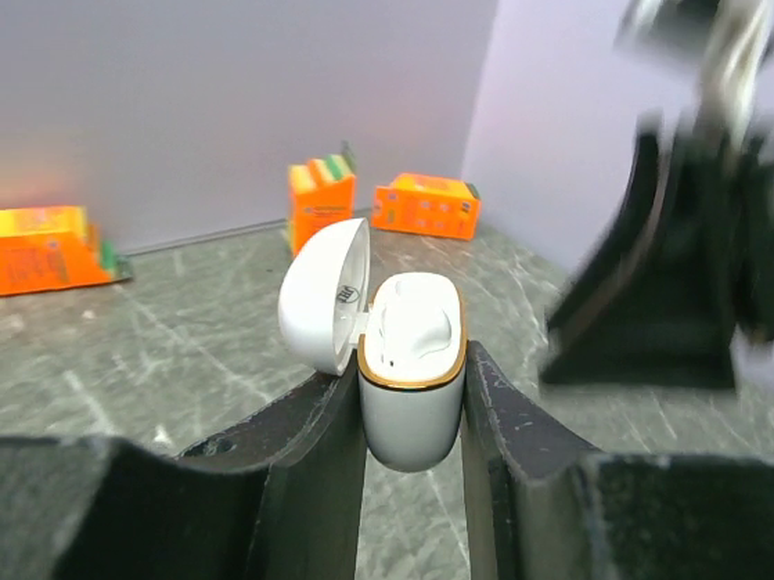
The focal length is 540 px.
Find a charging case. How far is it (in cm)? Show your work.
Position in the image: (407, 337)
Edges: (311, 239), (457, 425)
Span in the image = sqrt((457 - 311)^2 + (425 - 239)^2) = 236 px
True span ≈ 5.1 cm
Distance = focal length * true span / span in the image = 540 * 5.1 / 236 = 11.7 cm
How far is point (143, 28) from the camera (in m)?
0.58
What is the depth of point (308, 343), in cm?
10.2
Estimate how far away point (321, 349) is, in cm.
10.2
